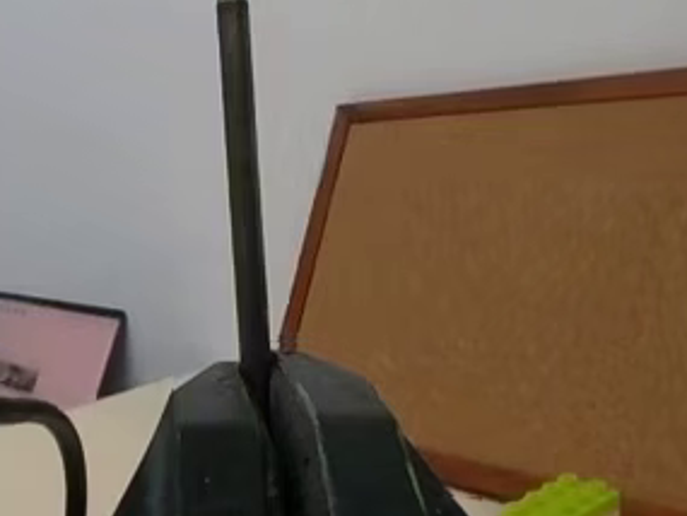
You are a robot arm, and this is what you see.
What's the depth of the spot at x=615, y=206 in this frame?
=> about 0.648 metres
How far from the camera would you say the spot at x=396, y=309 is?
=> about 0.723 metres
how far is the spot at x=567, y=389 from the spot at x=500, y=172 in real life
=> about 0.169 metres
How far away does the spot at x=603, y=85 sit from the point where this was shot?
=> about 0.684 metres
